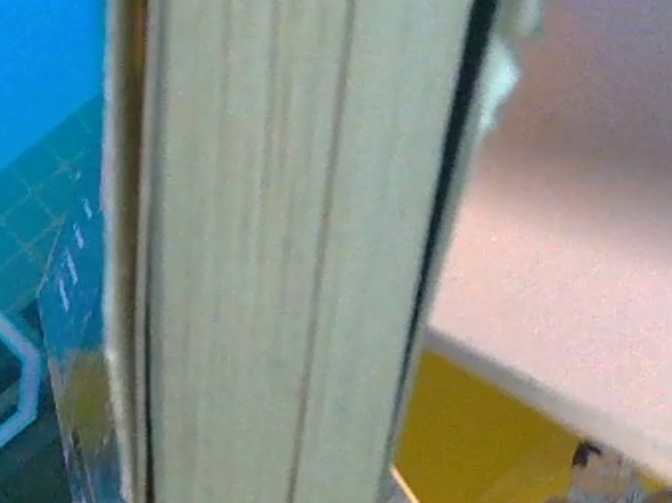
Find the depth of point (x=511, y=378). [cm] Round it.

20 centimeters

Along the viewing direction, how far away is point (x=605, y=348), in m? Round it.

0.19 meters

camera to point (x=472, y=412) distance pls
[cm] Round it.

46 centimeters

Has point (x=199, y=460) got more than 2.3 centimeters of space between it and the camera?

yes

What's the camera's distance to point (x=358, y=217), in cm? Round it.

5 centimeters

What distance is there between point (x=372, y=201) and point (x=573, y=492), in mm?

449 millimeters

